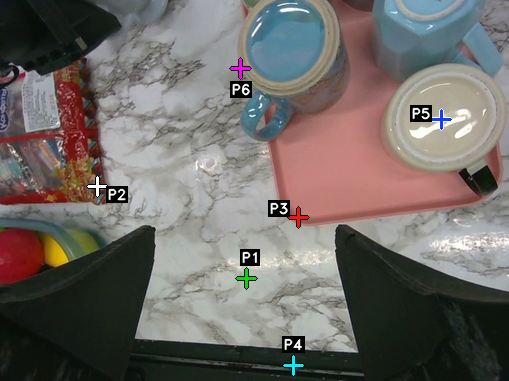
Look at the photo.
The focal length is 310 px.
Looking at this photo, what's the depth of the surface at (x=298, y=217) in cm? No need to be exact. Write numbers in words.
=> thirty-seven centimetres
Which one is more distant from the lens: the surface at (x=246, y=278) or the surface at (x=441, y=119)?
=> the surface at (x=246, y=278)
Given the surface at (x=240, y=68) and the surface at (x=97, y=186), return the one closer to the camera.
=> the surface at (x=240, y=68)
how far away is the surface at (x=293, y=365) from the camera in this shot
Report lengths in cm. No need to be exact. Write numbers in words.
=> forty centimetres
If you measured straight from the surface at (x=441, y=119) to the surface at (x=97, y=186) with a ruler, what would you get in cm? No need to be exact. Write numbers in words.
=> forty-five centimetres
